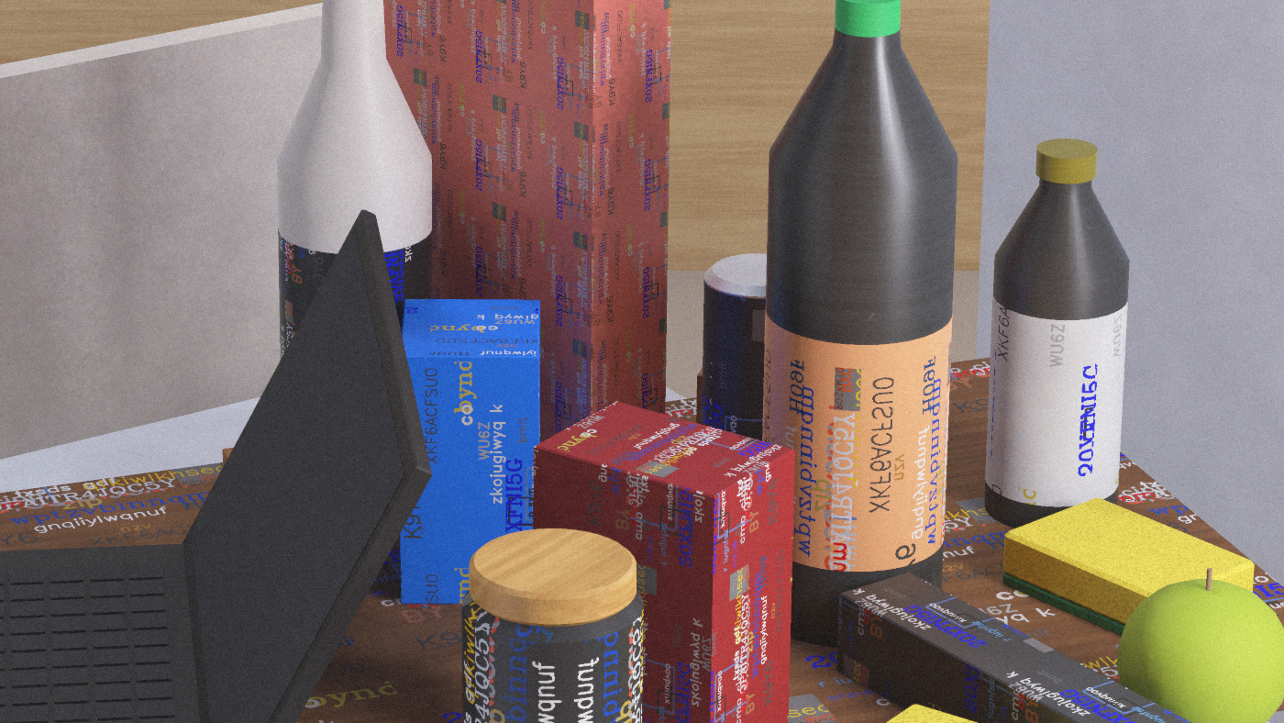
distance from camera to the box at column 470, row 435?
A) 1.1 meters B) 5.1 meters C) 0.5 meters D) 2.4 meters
D) 2.4 meters
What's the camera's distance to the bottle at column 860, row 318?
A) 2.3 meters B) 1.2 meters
A) 2.3 meters
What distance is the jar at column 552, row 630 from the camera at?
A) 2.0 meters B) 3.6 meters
A) 2.0 meters
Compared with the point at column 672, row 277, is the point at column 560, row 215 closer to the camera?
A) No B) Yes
B) Yes
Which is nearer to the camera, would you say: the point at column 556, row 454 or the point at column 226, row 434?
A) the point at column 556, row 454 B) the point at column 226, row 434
A) the point at column 556, row 454
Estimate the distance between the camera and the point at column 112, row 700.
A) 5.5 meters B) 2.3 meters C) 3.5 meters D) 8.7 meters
B) 2.3 meters
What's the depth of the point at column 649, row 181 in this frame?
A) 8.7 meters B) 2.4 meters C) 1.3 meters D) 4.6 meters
B) 2.4 meters
